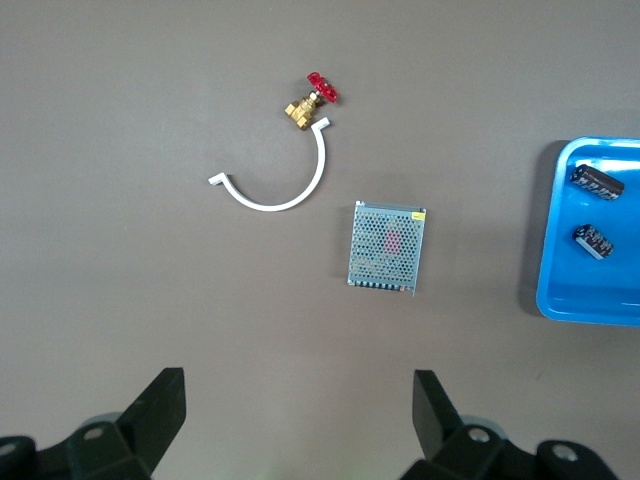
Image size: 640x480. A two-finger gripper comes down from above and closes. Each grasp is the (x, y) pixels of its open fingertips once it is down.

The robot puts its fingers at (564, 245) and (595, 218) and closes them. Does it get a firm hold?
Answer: Yes

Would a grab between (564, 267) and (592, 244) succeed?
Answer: No

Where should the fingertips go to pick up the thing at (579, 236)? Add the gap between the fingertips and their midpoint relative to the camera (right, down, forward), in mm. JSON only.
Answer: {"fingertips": [[573, 251], [600, 229]], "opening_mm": 49, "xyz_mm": [389, -5, 568]}

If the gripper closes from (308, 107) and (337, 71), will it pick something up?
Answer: Yes

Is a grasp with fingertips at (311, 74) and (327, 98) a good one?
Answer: No

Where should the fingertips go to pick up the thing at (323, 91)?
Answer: [[314, 100], [332, 80]]

